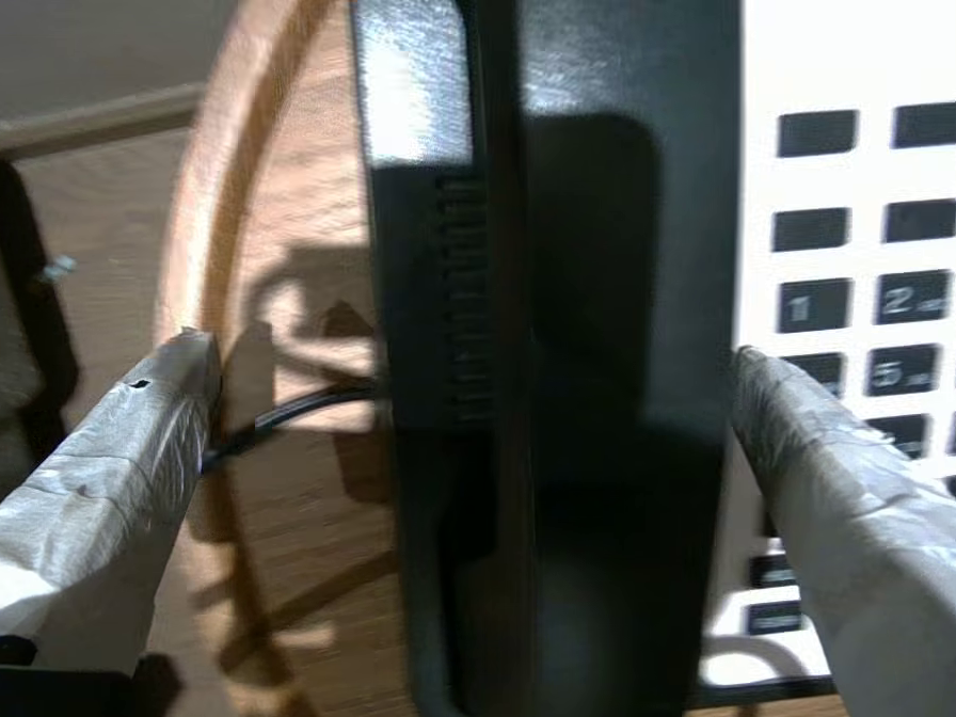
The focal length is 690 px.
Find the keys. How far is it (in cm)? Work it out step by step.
Location: (930, 300)
Opposite edges: (877, 300), (947, 294)
Span in the image = √((947 - 877)² + (300 - 294)²) = 70 px
Physical span ≈ 1.4 cm
Distance from the camera = focal length × physical span / span in the image = 690 × 1.4 / 70 = 13.8 cm
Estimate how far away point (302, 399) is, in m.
0.172
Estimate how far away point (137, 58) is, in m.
0.597
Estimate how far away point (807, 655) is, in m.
0.158
